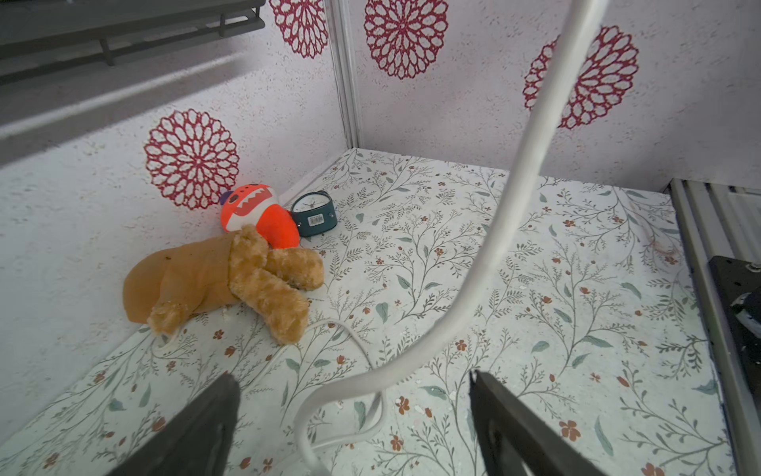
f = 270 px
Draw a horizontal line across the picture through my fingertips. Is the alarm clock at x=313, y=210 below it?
No.
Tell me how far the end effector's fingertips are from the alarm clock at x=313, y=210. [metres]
Approximately 0.446 m.
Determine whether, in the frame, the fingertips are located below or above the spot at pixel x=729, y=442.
In the frame, the fingertips are above the spot at pixel x=729, y=442.
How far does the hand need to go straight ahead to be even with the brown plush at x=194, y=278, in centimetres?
Roughly 24.9 cm.
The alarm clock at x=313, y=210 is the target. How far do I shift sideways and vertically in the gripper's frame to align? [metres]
It's 0.096 m left and 0.107 m down.
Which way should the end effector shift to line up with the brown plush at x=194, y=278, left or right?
Left, judging by the image.
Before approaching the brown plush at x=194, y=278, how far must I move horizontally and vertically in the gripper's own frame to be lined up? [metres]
You'd move 0.237 m left and 0.134 m down.
